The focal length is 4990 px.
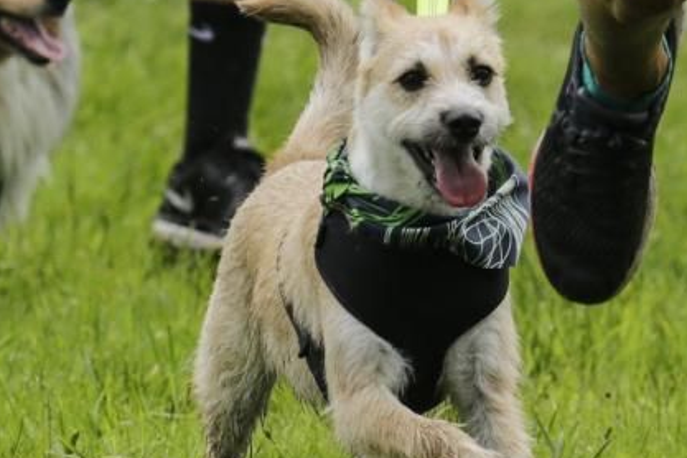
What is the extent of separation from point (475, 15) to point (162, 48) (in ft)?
32.0

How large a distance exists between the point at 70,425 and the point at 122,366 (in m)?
0.86

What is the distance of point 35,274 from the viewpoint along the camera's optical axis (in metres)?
12.4

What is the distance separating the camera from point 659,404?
31.1ft

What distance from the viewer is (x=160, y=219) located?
1232 centimetres

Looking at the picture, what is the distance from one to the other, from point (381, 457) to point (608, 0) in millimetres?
2066

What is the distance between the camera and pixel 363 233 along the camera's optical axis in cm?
724

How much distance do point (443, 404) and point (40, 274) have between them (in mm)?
3913

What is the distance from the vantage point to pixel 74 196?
13625 millimetres

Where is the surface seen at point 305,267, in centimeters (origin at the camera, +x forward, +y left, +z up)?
(762, 6, -6)

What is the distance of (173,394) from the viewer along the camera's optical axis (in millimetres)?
9755

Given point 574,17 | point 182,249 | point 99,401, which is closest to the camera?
point 99,401

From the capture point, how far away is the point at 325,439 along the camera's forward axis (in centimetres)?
917

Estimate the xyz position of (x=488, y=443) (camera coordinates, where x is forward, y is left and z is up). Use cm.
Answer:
(744, -22, -32)

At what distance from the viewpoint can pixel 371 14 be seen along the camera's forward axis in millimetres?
7715

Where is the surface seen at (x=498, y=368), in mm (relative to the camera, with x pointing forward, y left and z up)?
(7466, -231, -208)

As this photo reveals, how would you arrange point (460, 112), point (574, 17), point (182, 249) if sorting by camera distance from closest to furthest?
1. point (460, 112)
2. point (182, 249)
3. point (574, 17)

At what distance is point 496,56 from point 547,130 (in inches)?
106

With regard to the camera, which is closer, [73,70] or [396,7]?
[396,7]

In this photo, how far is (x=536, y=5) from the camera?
1975 cm

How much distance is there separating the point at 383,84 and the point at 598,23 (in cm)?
205

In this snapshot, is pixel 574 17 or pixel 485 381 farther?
pixel 574 17

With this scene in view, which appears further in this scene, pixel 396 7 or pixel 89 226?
pixel 89 226
